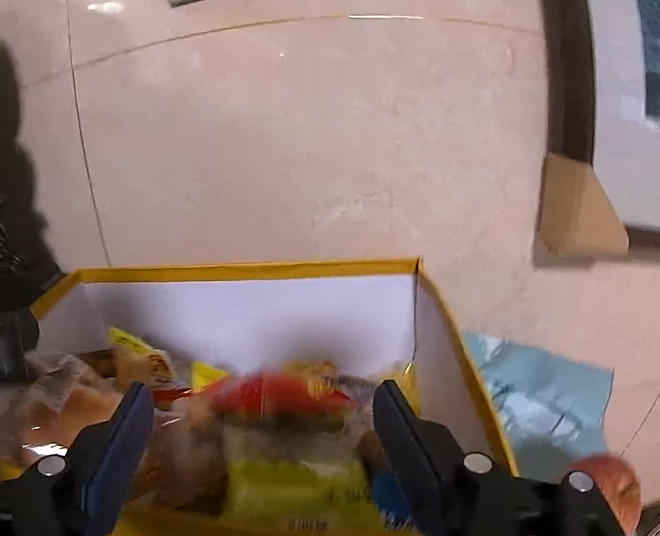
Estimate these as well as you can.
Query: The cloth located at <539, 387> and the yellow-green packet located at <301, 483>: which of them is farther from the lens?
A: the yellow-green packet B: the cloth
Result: B
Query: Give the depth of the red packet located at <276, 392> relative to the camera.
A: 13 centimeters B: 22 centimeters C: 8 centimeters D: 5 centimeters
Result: B
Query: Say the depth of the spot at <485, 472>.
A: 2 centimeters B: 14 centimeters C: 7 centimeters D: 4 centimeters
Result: C
